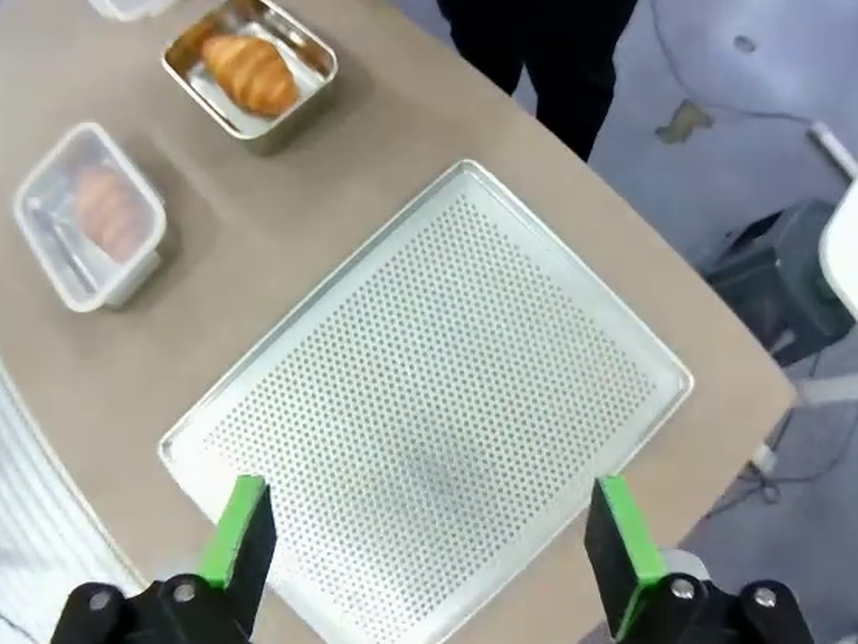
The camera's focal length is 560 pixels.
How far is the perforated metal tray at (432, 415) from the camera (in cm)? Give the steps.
Real size ≈ 30.6 cm
Edge pixels: (307, 300), (545, 545)
Apparent size = √((545 - 307)² + (545 - 300)²) = 342 px
Depth = focal length × real size / apparent size = 560 × 30.6 / 342 = 50.1 cm
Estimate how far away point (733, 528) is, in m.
1.281
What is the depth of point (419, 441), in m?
0.483
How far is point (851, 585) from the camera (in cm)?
123.2
